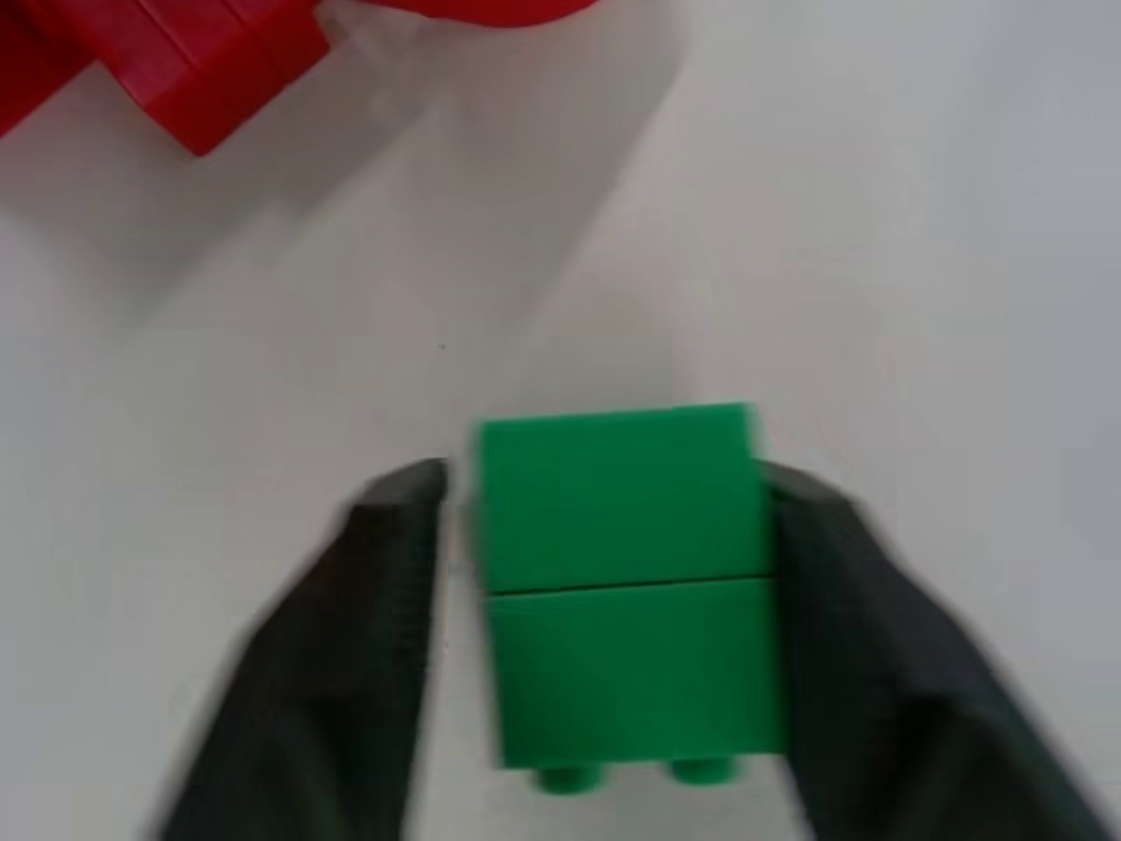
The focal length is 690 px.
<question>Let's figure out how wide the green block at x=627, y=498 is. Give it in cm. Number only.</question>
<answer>2.0</answer>
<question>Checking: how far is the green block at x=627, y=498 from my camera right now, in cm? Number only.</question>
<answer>8.1</answer>
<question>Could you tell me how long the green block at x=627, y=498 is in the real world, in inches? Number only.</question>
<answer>1.3</answer>
